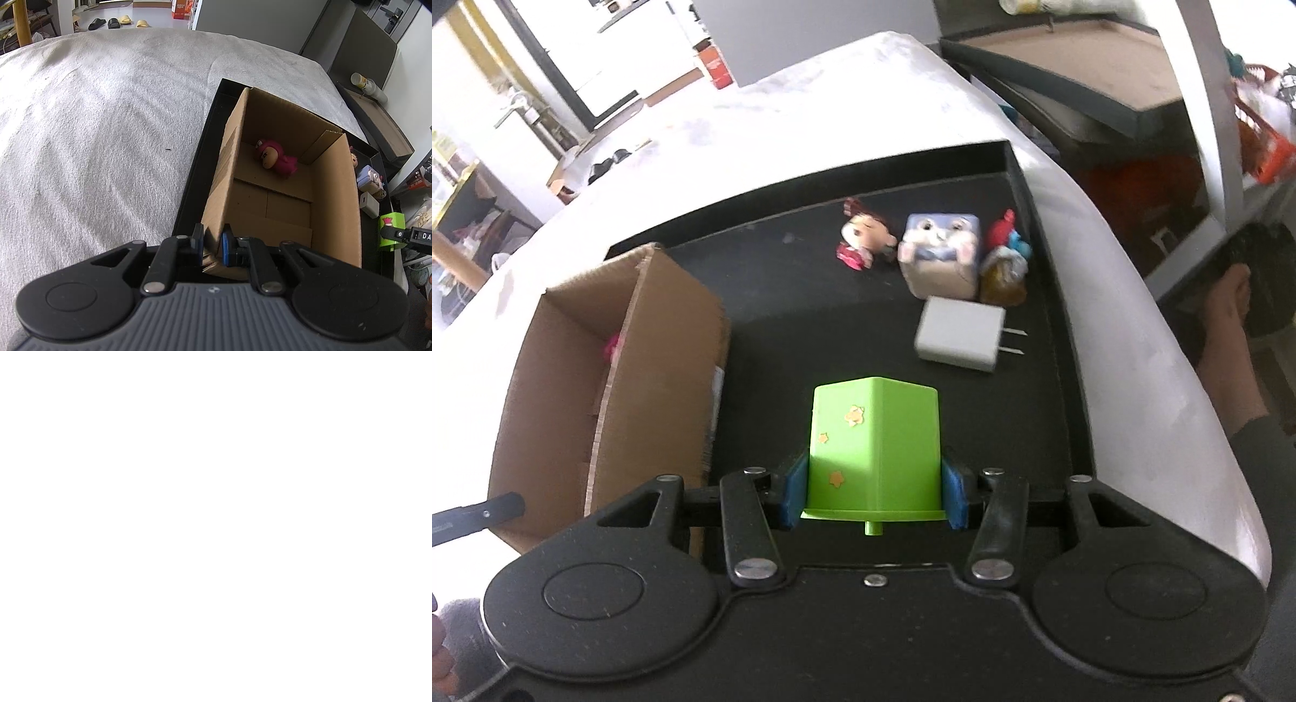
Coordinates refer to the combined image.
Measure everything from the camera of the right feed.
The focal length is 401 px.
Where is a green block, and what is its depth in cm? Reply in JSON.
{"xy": [875, 439], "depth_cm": 11.6}
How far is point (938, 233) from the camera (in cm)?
21.8
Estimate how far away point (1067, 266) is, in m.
0.229
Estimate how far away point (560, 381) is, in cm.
23.8
